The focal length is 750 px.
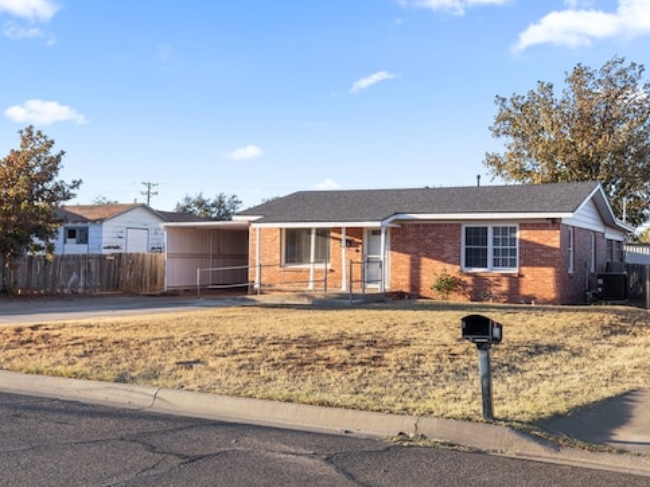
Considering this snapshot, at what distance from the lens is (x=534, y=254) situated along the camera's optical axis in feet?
73.8

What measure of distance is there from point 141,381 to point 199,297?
16305mm

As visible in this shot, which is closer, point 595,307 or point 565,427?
point 565,427

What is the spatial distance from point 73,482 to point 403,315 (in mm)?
12428

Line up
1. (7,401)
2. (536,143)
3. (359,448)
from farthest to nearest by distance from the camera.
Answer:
(536,143), (7,401), (359,448)

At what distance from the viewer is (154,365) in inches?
397

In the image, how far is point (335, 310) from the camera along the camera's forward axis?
19141 millimetres

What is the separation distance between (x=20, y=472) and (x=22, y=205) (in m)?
20.1

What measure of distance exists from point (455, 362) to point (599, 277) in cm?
1560

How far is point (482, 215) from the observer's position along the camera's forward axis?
2246 centimetres

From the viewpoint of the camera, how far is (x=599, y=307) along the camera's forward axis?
861 inches

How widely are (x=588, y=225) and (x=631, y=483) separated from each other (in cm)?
2128

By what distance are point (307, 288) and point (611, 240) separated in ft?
44.7

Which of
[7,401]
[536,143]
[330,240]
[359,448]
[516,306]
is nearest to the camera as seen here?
[359,448]

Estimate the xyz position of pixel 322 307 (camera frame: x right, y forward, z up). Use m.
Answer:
(-0.07, 20.47, -1.74)

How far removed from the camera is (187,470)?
19.0ft

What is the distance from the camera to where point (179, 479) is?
554 centimetres

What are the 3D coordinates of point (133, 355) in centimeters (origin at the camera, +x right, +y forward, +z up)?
(-275, 1081, -162)

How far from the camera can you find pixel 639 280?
2775 centimetres

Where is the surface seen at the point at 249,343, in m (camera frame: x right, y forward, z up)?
(-1.21, 12.07, -1.61)

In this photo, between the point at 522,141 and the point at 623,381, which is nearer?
the point at 623,381

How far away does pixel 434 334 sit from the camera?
44.5ft

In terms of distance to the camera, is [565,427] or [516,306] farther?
[516,306]
